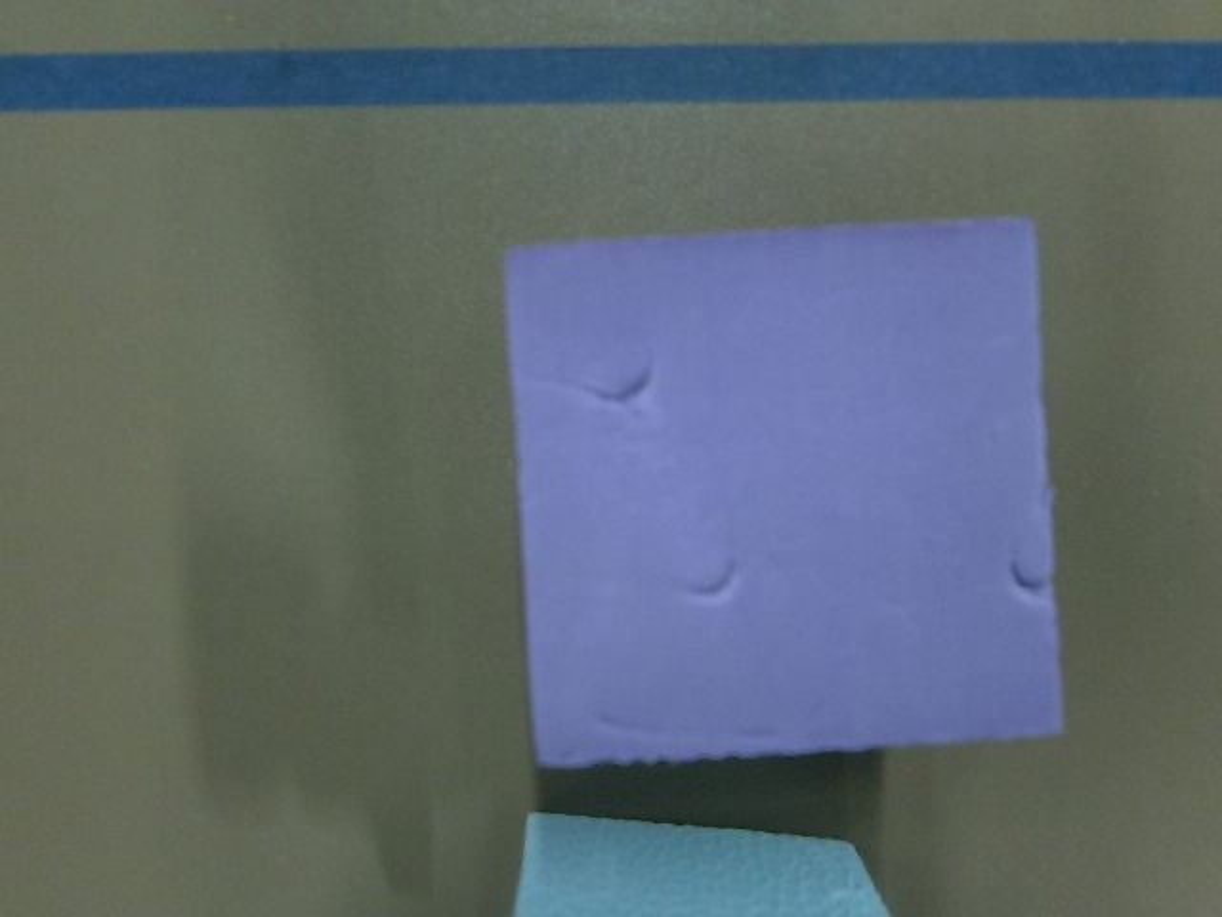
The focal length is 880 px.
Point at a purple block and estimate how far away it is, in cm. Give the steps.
Location: (785, 488)
Endpoints: (522, 508), (1046, 476)
Size in pixels = √((1046 - 522)² + (508 - 476)²) = 525 px
Real size ≈ 6.0 cm
Depth = focal length · real size / size in pixels = 880 · 6.0 / 525 = 10.1 cm
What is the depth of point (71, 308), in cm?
16.0
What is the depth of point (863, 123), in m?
0.16
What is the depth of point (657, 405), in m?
0.10
